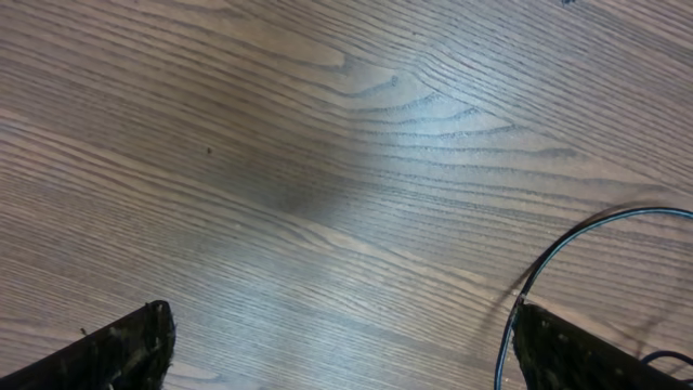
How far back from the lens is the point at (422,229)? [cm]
27.5 cm
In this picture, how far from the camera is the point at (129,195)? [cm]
25.9 cm
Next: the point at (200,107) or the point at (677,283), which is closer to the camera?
the point at (200,107)
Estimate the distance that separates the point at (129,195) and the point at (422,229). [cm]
22.3 cm
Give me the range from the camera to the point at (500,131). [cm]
25.7 cm
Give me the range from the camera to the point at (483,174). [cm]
26.5 cm
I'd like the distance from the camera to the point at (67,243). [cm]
26.7 cm
